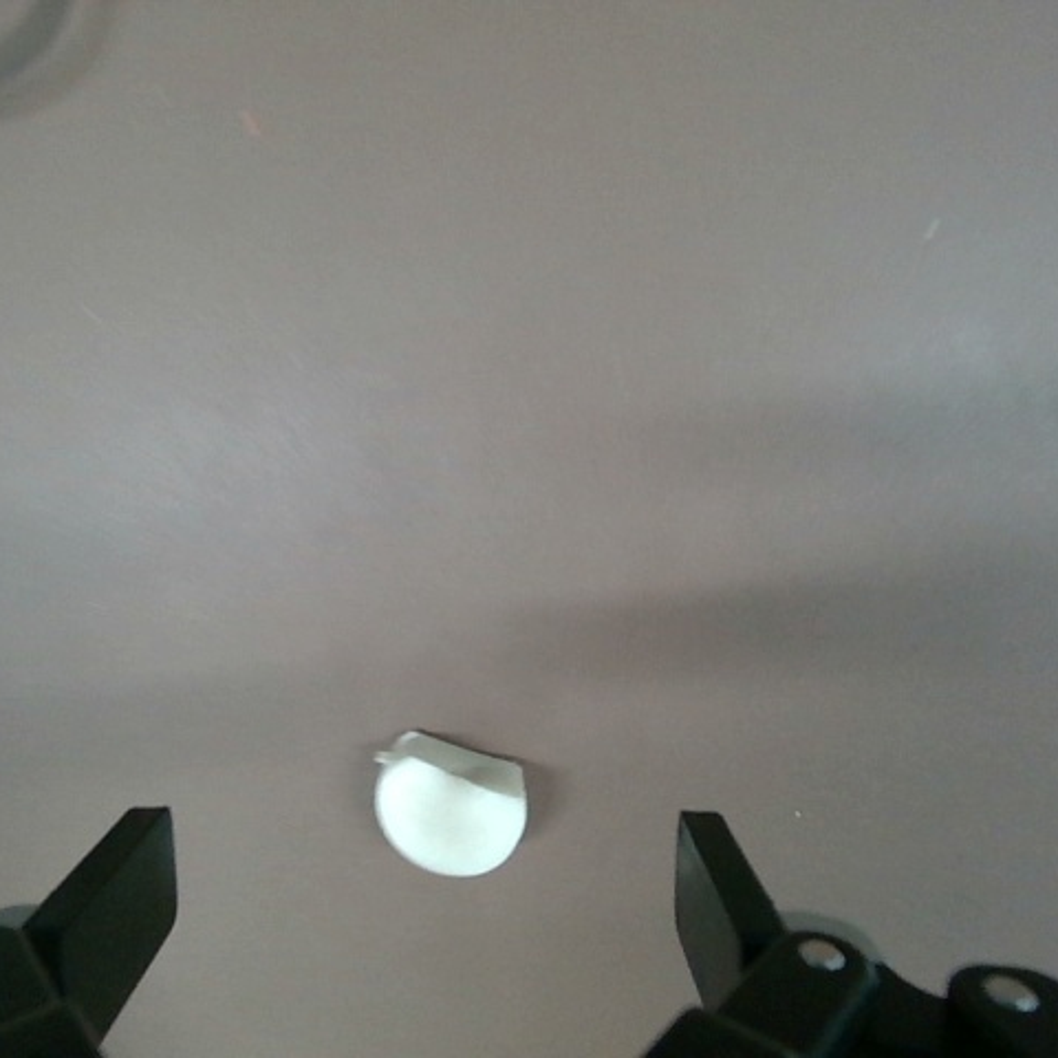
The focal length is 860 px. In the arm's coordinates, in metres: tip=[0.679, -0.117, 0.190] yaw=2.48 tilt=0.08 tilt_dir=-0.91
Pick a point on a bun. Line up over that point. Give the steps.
Bun: at (452, 807)
Where the gripper would land: (489, 653)
Offset right in the picture ≈ -0.013 m
Offset up in the picture ≈ -0.056 m
Picture right, in the arm's axes = (cos(yaw), sin(yaw)) = (cos(2.48), sin(2.48)) = (-0.789, 0.614)
Picture up, in the arm's axes = (-sin(yaw), cos(yaw)) = (-0.614, -0.789)
Move = offset right × picture right + offset up × picture up = -0.013 × (-0.789, 0.614) + (-0.056) × (-0.614, -0.789) = (0.045, 0.036) m
Goal = tip + move = (0.679, -0.117) + (0.045, 0.036) = (0.724, -0.081) m
Length of the move = √(0.045² + 0.036²) = 0.058 m
Lined up before the move (within 0.02 m)? 0.058 ≥ 0.02, so no
